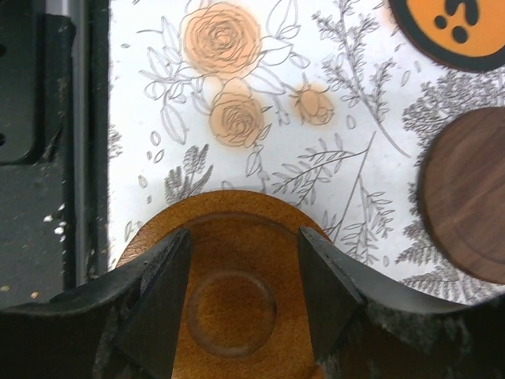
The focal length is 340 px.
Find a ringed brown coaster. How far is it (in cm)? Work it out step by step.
Location: (499, 173)
Endpoints: (497, 107), (497, 283)
Apparent size = 283 - 107 = 176 px
Real size ≈ 8.9 cm
Depth = focal length * real size / apparent size = 340 * 8.9 / 176 = 17.2 cm
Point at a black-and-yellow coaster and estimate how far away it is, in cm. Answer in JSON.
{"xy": [466, 31], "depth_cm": 17.9}
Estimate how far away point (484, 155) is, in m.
0.172
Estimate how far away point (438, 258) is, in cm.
17.1
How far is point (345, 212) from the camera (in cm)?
16.8
